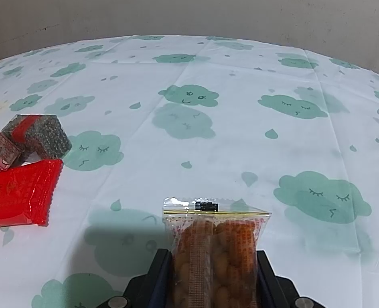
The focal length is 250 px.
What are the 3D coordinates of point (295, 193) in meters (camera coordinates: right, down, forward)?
(0.072, 0.025, 0.155)

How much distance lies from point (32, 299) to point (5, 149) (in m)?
0.125

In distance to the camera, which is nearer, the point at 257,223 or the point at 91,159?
the point at 257,223

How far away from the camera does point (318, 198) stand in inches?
5.89

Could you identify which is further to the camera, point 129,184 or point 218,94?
point 218,94

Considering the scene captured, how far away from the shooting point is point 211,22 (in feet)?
3.276

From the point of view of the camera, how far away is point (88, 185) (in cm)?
16.8

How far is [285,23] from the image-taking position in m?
0.903

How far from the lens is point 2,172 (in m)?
0.165

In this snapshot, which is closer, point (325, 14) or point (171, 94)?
point (171, 94)

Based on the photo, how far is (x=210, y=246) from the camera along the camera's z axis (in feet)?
0.340

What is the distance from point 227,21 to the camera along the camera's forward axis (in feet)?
3.200

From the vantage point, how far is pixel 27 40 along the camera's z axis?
1.258 meters

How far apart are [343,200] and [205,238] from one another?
109mm

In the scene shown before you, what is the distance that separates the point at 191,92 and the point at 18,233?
8.36 inches

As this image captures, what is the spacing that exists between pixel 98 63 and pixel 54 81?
2.93 inches

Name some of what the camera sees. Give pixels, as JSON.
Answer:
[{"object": "clear peanut-snack packet", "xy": [218, 275]}]

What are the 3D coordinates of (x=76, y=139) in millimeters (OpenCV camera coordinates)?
(-104, -16, 211)
